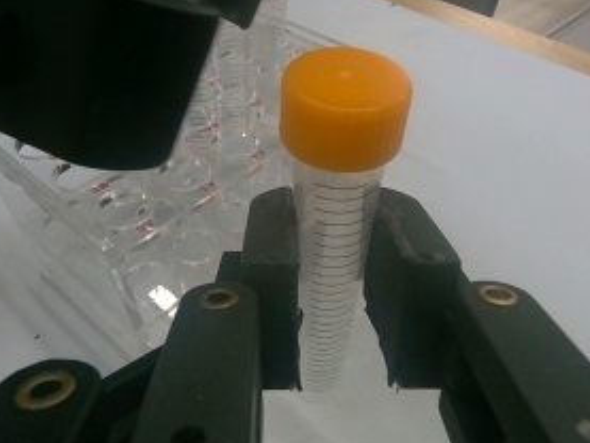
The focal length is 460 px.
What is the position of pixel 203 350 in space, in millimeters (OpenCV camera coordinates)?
(-12, 17, 60)

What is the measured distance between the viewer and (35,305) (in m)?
0.20

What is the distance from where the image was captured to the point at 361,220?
80 millimetres

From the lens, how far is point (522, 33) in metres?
0.48

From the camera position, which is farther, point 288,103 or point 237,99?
point 237,99

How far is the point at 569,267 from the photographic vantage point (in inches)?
9.08

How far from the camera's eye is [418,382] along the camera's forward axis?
81 mm

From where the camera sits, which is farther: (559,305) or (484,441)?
(559,305)

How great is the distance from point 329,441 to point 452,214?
0.464 ft

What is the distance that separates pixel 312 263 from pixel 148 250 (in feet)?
0.23

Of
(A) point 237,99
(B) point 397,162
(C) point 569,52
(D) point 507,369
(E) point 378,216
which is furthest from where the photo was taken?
(C) point 569,52

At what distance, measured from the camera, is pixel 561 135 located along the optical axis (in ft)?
1.02

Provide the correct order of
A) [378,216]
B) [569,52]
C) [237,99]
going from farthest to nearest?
[569,52]
[237,99]
[378,216]

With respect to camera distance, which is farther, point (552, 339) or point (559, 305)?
point (559, 305)

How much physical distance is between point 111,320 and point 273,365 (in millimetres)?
140

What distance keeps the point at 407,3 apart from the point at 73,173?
0.46 m

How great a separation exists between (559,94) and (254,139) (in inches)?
11.30

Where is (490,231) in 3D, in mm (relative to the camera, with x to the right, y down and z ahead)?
(104, 5, 245)

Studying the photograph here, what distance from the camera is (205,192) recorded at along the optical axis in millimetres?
153

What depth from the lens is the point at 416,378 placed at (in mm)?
81

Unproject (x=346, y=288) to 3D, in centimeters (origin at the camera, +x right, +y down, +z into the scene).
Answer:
(1.1, 1.4, 9.5)

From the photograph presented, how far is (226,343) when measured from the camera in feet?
0.20
